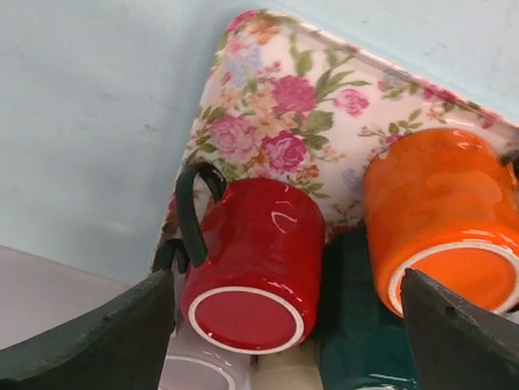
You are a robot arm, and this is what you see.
[request] Is the orange mug located at (445, 215) leftward or rightward of the gripper?
[reply] Right.
[request] Which is closer to the manipulator's fingertips, the red mug located at (257, 267) or the floral tray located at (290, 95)?
[reply] The red mug.
[request] To center the gripper on the pale lilac mug located at (199, 371), go left or right?
[reply] Left.
[request] Is the TCP nearer the dark green mug located at (364, 351) or the cream mug located at (290, 385)?
[reply] The dark green mug.
[request] Would moving the gripper 100 mm in its pointing direction leave it still before the orange mug located at (445, 215)?
[reply] No.
[request] Report the depth value at the pale lilac mug located at (199, 371). Use millimeters. Roughly is fine.
[reply] Approximately 317 mm.
